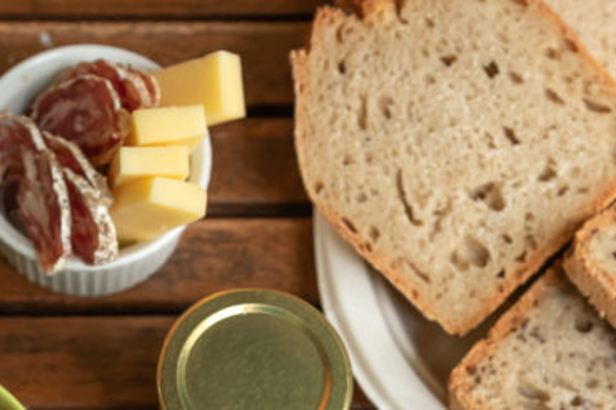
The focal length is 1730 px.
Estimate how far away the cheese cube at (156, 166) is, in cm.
50.8
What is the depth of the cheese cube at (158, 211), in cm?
50.9
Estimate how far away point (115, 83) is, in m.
0.523
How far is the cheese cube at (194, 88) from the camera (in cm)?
52.5
